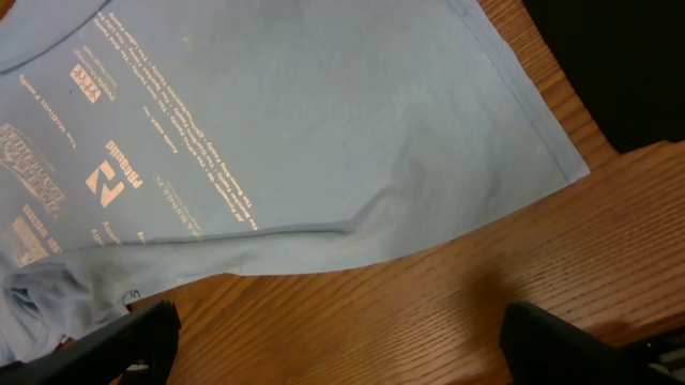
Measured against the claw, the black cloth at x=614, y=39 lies right.
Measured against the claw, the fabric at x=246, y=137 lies left.
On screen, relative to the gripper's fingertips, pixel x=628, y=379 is lower.
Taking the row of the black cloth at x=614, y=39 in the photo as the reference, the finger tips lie below it.
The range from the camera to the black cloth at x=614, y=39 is 22.8 centimetres.
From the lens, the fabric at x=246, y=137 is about 31.6 centimetres away.
